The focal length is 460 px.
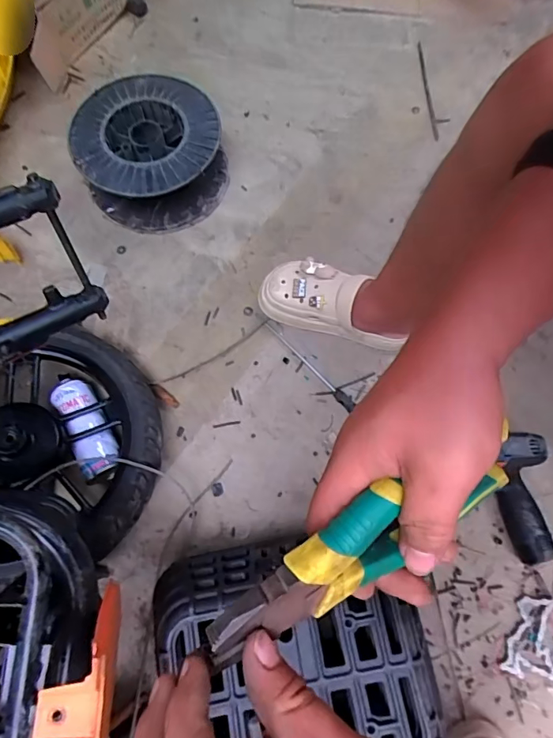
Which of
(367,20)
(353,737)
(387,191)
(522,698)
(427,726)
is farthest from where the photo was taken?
(367,20)

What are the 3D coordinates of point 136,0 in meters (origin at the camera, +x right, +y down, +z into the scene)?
(-0.326, -0.856, 1.074)

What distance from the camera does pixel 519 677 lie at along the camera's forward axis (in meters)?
0.669

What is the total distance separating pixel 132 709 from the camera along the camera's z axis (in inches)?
24.61

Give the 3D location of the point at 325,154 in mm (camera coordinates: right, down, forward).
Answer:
(106, -460, 992)

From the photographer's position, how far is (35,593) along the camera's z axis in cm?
37.5

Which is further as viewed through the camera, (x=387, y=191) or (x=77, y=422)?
(x=387, y=191)

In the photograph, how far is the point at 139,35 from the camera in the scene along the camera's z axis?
107.1 centimetres

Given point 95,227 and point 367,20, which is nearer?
point 95,227

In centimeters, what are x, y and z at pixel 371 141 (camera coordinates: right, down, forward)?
(20.5, -48.9, 99.6)

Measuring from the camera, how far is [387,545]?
0.787 feet

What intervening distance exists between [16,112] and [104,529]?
2.937 feet

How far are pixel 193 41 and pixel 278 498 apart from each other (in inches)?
40.68

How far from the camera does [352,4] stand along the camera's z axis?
1216 millimetres

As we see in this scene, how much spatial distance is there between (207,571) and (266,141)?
0.854m

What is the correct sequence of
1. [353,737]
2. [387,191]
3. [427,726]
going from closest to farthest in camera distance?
[353,737]
[427,726]
[387,191]

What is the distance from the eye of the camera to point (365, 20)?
1.207 m

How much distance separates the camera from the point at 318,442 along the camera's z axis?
773 millimetres

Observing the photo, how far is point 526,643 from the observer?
68.4 centimetres

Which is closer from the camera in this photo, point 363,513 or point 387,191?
point 363,513

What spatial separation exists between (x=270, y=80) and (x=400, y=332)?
2.191 feet

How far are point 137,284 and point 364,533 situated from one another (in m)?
0.754

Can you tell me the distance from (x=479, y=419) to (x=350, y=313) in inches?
21.98
